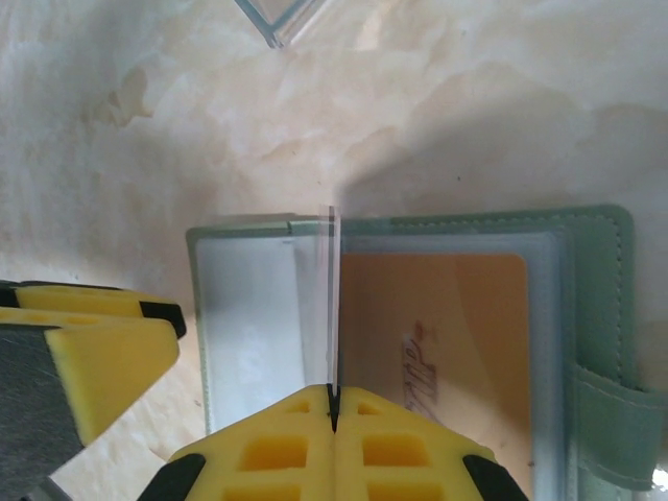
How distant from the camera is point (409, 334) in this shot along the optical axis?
12.0 cm

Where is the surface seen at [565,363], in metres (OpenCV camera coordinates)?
(0.057, 0.027, 0.100)

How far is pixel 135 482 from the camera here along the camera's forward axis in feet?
0.810

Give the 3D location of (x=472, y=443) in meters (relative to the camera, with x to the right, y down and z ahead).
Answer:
(0.022, 0.030, 0.066)

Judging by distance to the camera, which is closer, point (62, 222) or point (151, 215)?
point (151, 215)

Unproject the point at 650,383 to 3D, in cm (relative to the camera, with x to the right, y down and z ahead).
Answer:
(7.2, 2.9, 9.2)

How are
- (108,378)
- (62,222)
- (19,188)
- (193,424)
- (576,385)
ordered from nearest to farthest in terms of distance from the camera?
1. (576,385)
2. (108,378)
3. (193,424)
4. (62,222)
5. (19,188)

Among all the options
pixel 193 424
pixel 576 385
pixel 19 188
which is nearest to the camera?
pixel 576 385

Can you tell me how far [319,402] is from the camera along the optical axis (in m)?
0.082

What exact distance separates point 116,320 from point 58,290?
54mm

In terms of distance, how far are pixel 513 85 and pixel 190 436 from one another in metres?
0.208

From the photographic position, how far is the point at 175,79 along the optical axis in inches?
7.35

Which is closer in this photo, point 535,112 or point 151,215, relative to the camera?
point 535,112

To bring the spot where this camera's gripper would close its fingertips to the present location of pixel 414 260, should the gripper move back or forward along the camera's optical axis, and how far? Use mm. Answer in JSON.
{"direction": "forward", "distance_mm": 26}

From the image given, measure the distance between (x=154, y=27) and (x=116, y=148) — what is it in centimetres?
6.8

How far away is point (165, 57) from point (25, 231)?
0.721 feet

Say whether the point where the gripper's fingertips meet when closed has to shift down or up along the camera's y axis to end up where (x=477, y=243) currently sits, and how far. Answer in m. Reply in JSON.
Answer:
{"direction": "up", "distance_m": 0.038}

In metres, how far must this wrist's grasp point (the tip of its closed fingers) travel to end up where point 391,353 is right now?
0.035

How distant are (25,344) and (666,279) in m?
0.159

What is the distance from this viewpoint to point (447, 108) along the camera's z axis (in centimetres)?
11.4

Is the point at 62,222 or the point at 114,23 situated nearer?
the point at 114,23

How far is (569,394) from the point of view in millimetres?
99

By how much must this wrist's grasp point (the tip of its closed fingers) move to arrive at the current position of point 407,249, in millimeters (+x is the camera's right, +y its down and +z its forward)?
(21, -37, 30)

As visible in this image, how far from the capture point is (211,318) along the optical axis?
7.33 inches

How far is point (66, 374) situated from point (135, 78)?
157 mm

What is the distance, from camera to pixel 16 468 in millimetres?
111

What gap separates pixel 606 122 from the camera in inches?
3.65
